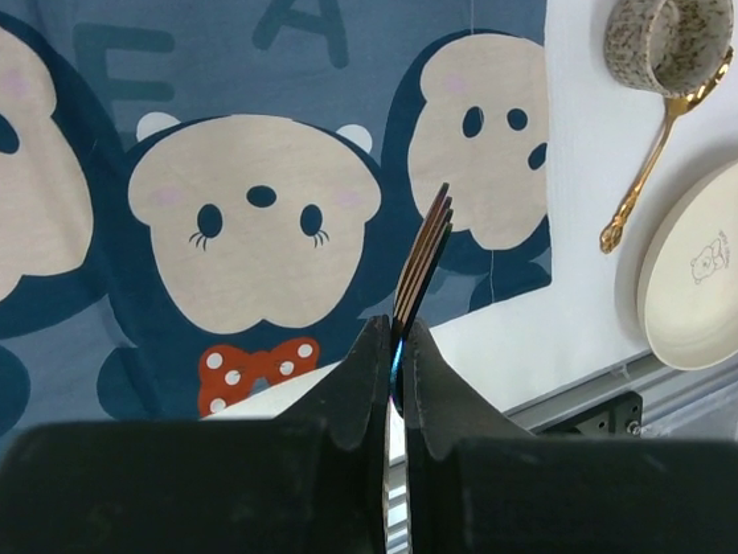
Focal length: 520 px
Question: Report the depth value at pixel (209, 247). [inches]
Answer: 11.5 in

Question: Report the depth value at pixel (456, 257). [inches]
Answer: 13.8 in

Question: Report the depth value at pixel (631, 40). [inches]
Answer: 12.1 in

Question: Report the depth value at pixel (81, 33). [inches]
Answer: 9.2 in

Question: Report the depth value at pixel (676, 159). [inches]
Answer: 15.3 in

